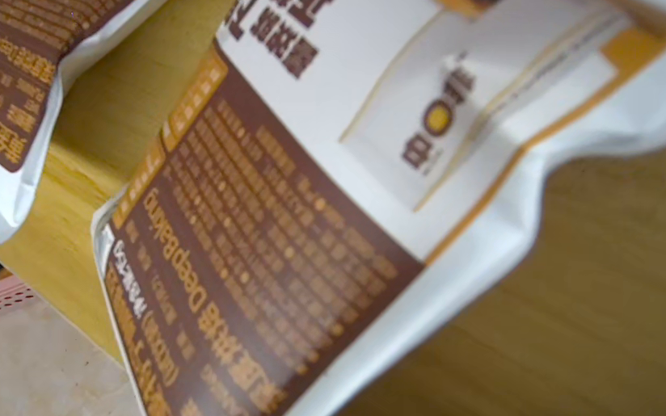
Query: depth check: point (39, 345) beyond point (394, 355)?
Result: Yes.
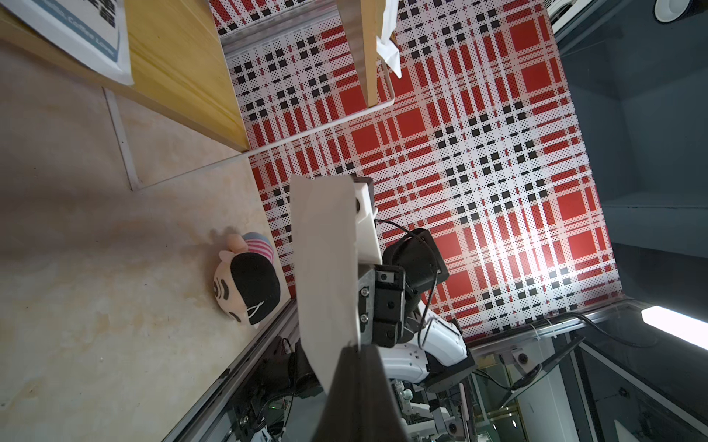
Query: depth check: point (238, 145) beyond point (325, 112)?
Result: No.
